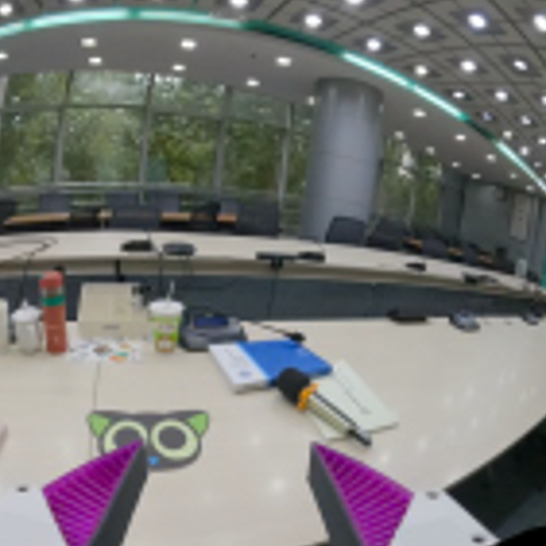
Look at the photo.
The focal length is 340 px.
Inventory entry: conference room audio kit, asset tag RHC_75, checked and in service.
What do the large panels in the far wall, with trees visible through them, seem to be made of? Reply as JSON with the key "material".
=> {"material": "glass"}
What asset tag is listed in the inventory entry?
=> RHC_75
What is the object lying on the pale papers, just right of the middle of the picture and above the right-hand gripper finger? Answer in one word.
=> Microphone
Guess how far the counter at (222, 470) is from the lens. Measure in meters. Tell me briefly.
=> Somewhere near 0.52 m.
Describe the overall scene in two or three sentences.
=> This is a large meeting room with long, pale tables, rows of dark chairs and big windows looking out on trees. The nearest table holds bottles, a cup, papers and other small items, and two magenta gripper fingers reach in from the bottom edge. Many small lights and a curved greenish light strip run across the ceiling.
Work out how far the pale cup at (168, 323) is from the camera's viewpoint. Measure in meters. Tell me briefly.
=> Looks like 0.85 m.
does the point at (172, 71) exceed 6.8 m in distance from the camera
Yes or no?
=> no
